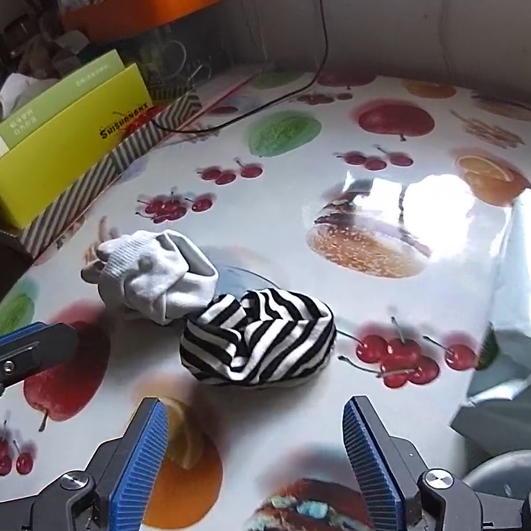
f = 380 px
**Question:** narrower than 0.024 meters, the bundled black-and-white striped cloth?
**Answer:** no

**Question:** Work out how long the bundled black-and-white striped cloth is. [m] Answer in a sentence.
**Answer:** That's around 0.082 meters.

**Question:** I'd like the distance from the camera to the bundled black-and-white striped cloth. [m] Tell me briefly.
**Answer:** 0.197 meters from the camera.

